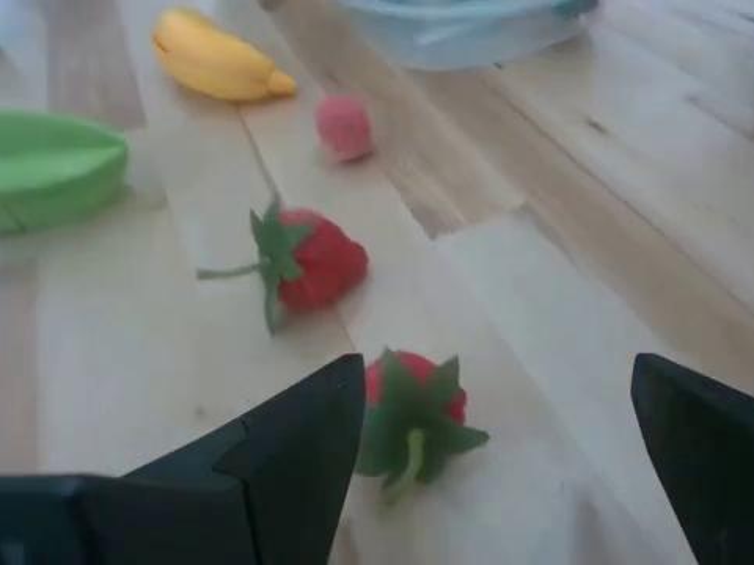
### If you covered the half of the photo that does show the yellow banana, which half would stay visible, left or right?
right

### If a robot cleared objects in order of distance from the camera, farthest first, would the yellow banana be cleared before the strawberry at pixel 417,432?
yes

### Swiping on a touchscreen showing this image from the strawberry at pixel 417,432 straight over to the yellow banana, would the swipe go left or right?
left

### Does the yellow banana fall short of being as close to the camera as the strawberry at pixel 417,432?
yes

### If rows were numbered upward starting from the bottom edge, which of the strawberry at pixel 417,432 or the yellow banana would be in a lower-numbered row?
the strawberry

